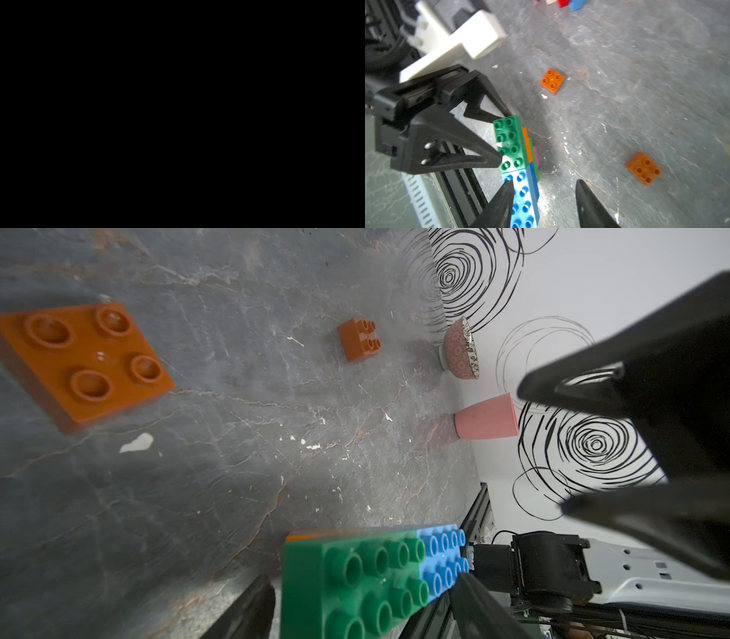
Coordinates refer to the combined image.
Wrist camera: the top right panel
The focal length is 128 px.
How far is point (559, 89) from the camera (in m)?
0.235
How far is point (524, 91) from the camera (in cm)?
24.5
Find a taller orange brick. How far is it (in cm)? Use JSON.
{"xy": [643, 168], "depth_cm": 18.6}
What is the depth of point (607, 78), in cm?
22.5
